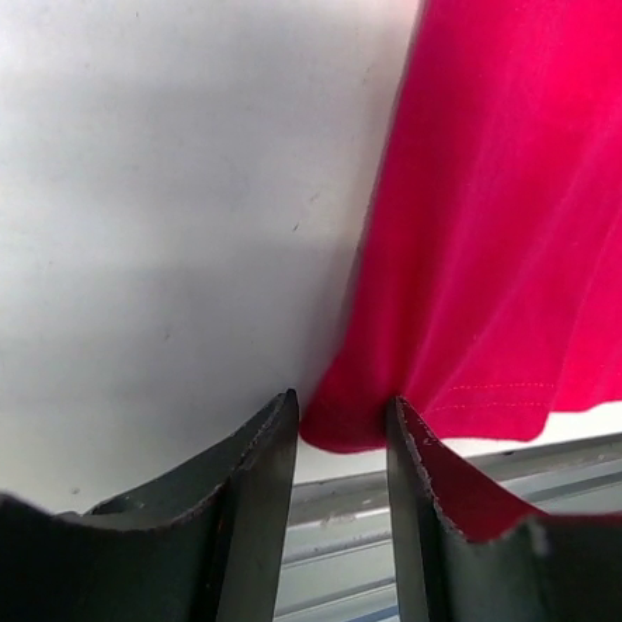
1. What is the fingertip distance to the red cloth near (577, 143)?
9.3 centimetres
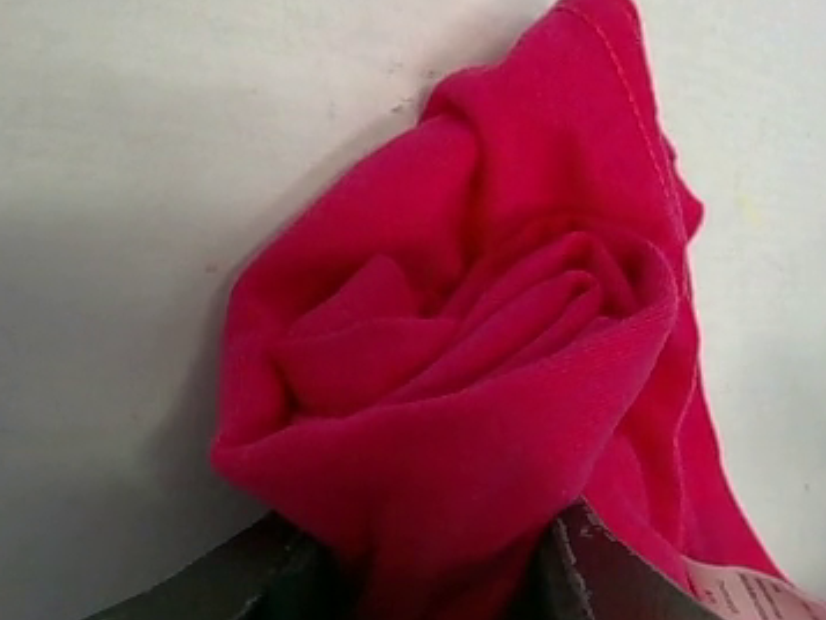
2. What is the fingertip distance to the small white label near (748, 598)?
9.9 centimetres
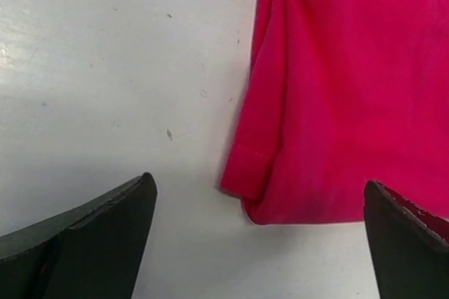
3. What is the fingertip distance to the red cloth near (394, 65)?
11.5 centimetres
